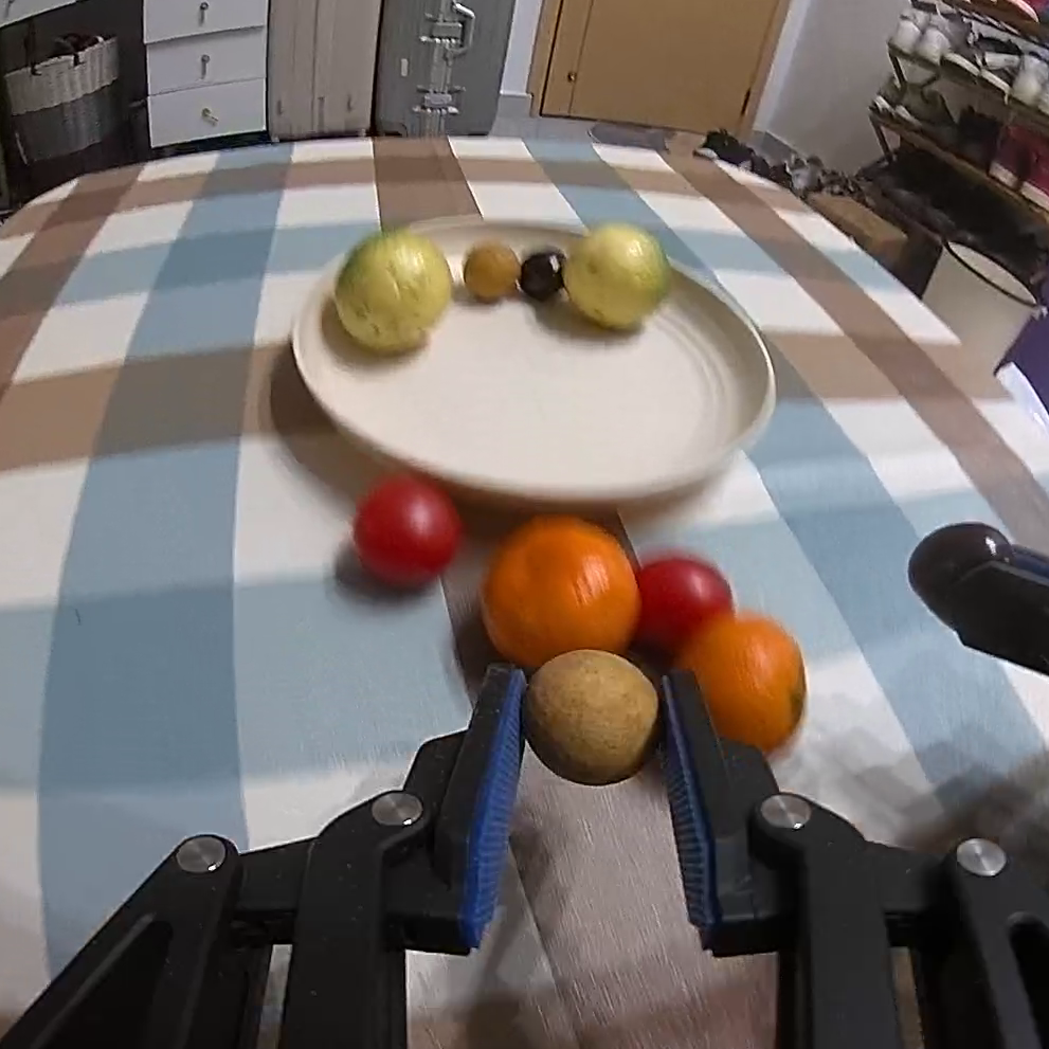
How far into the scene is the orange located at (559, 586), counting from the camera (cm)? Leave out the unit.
16.1

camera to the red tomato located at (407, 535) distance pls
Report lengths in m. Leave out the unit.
0.175

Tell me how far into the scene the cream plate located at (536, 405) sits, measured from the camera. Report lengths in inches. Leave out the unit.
10.1

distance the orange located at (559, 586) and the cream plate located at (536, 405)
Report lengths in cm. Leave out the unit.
11.3

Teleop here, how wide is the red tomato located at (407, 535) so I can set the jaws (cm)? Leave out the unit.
3.1

